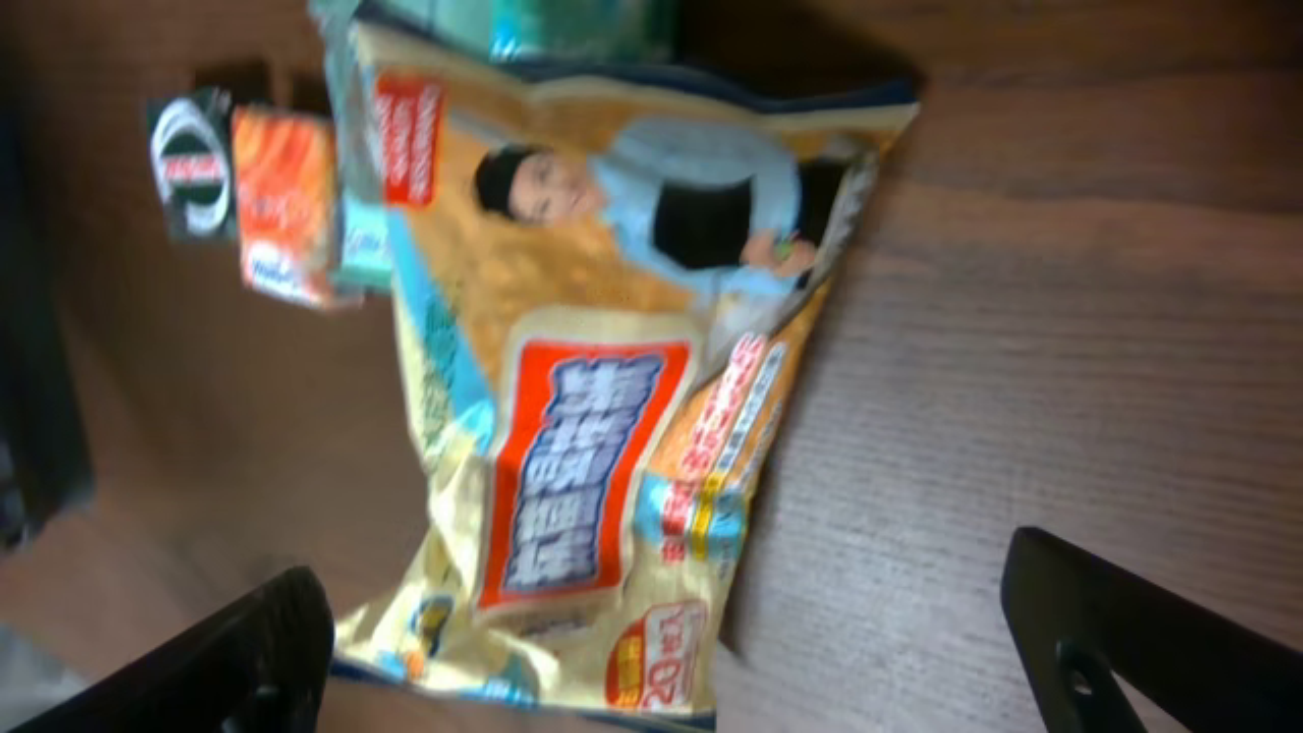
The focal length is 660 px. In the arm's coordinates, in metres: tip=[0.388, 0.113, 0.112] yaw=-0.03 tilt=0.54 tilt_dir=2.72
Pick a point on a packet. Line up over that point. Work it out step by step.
Packet: at (621, 202)
Where the gripper would land: (842, 398)
Error right in the image ≈ -0.036 m
Error up in the image ≈ 0.057 m
Image right, in the arm's axes = (cos(yaw), sin(yaw)) = (cos(-0.03), sin(-0.03)) = (1.000, -0.030)
Image up, in the arm's axes = (-sin(yaw), cos(yaw)) = (0.030, 1.000)
Move = error right × image right + error up × image up = -0.036 × (1.000, -0.030) + 0.057 × (0.030, 1.000) = (-0.034, 0.058) m
Goal = tip + move = (0.388, 0.113) + (-0.034, 0.058) = (0.354, 0.171) m
Length of the move = √((-0.034)² + 0.058²) = 0.067 m
Lined up before moving (within 0.02 m)? 0.067 ≥ 0.02, so no
